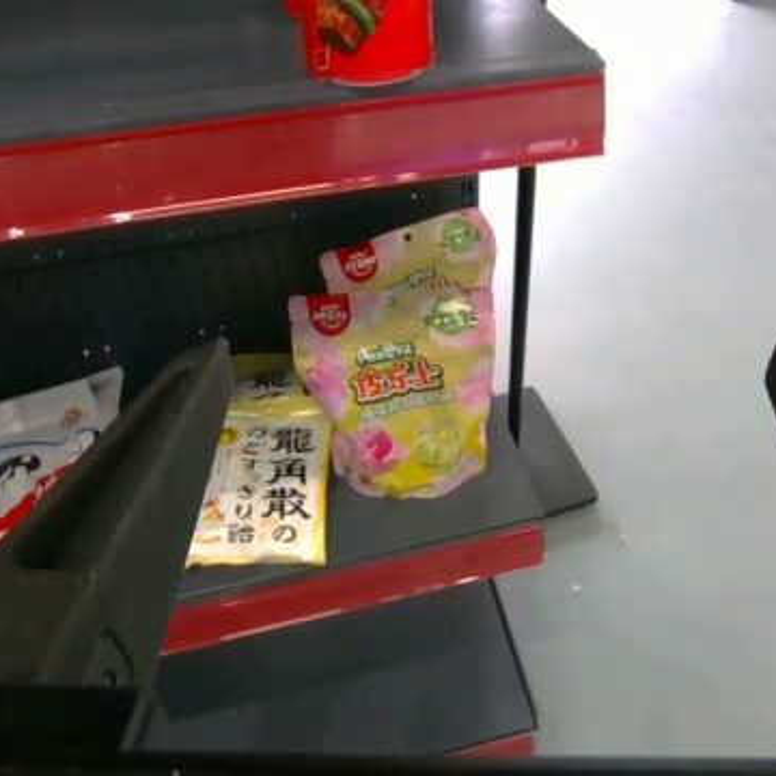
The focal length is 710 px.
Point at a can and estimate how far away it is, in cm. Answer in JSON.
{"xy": [365, 35], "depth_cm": 32.5}
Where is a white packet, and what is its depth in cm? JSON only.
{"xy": [9, 442], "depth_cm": 67.5}
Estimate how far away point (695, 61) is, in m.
2.450
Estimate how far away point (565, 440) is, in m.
1.353
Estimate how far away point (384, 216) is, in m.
0.735
